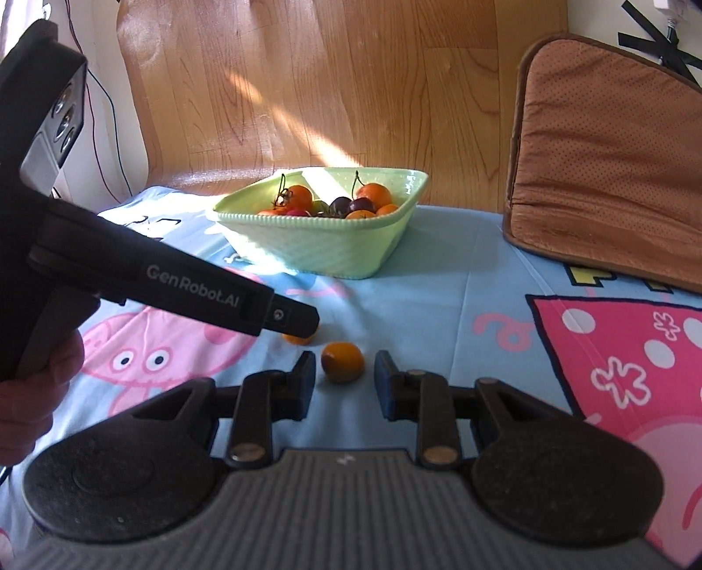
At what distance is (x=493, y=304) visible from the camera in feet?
0.615

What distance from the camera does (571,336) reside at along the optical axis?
0.504ft

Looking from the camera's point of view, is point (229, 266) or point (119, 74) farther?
point (119, 74)

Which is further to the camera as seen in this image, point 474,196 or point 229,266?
point 474,196

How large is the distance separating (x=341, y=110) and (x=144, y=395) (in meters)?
0.368

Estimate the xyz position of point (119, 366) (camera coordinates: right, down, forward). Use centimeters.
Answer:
(-14.3, 5.2, 16.4)

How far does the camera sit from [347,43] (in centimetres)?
30.4

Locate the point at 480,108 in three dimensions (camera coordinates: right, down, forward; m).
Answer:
(0.149, -0.197, 0.305)

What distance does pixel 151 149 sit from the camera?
1.717 ft

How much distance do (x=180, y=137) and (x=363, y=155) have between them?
13.45 inches

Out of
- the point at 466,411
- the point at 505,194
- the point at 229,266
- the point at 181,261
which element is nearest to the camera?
the point at 466,411

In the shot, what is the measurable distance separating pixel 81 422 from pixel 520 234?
0.357 meters

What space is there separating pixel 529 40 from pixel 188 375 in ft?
1.366

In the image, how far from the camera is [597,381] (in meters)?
0.123

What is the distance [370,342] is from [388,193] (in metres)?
0.184

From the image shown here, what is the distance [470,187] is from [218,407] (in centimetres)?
36.5

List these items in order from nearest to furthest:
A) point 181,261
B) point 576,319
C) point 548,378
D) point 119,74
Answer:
1. point 181,261
2. point 548,378
3. point 576,319
4. point 119,74

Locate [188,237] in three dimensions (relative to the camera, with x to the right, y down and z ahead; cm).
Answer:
(-17.2, -5.1, 32.4)

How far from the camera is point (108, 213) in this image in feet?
1.491

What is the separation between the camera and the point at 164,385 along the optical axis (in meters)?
0.151

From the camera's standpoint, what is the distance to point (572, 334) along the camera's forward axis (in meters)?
0.154

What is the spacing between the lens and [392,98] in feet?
1.093

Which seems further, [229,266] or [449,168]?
[449,168]
